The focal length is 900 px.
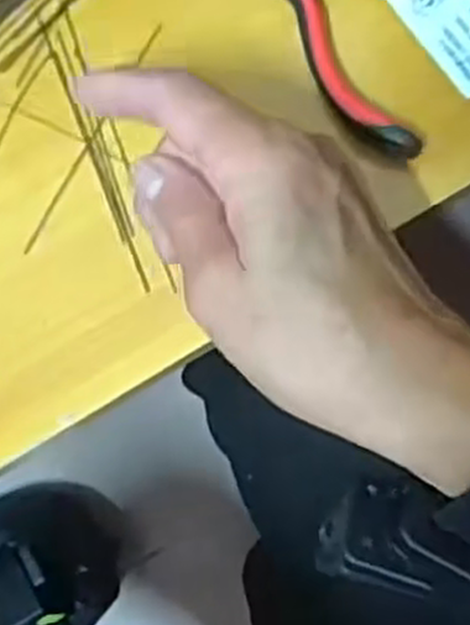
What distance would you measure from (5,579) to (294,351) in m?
0.620

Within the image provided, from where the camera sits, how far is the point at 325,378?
0.238m

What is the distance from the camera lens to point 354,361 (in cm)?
23.6

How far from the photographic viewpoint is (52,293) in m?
0.346

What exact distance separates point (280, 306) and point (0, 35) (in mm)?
195

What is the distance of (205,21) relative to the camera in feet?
1.193

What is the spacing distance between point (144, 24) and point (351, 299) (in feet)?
0.581

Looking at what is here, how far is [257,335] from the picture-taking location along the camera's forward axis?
244mm

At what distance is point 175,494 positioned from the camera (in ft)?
2.735

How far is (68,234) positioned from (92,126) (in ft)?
0.139

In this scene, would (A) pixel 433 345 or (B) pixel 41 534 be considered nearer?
(A) pixel 433 345

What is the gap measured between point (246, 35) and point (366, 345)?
0.575 ft

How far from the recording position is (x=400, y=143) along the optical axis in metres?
0.327

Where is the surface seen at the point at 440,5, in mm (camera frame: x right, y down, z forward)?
(77, -114, 343)

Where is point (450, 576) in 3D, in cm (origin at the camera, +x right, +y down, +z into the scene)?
(6.4, 7.8, 25.7)

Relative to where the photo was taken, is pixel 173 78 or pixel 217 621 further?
pixel 217 621

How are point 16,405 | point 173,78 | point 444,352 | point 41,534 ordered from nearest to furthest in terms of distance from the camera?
1. point 444,352
2. point 173,78
3. point 16,405
4. point 41,534

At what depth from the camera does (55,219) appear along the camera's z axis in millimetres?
350

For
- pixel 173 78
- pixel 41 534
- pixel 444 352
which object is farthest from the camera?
pixel 41 534

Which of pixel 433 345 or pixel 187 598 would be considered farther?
pixel 187 598

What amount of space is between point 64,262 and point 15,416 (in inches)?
2.42

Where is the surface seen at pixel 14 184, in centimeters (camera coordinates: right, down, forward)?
(-8.5, -4.9, 35.5)

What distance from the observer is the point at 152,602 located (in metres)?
0.836
